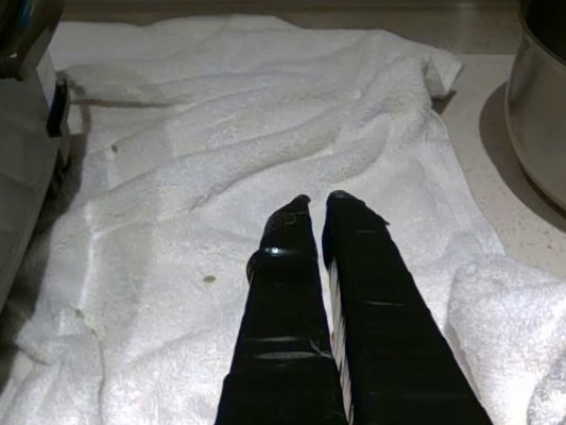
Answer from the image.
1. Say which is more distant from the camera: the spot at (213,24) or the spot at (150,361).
spot at (213,24)
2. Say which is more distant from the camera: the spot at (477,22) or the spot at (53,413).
spot at (477,22)
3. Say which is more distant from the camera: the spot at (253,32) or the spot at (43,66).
spot at (253,32)
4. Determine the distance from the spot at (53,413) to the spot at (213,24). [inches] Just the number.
16.0
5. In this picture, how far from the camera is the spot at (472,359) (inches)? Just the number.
13.9
